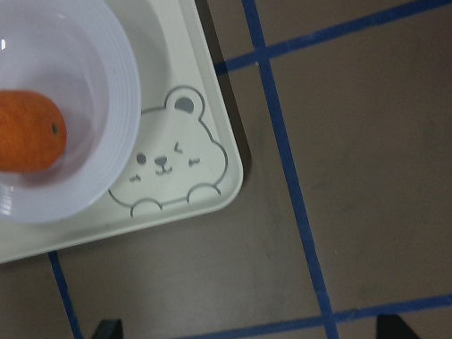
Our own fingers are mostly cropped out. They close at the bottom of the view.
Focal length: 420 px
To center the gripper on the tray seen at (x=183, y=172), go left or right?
Confirmed: left.
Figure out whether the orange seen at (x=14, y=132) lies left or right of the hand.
left
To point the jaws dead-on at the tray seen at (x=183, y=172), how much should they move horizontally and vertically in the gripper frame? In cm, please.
Move the gripper 4.1cm left and 3.9cm up.
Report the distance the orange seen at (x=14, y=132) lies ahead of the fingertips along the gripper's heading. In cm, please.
16.1cm from the fingertips.
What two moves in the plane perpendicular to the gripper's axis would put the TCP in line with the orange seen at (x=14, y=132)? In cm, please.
It's 16.4cm left and 7.4cm up.
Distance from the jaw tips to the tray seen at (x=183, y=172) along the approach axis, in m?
Looks like 0.212m.
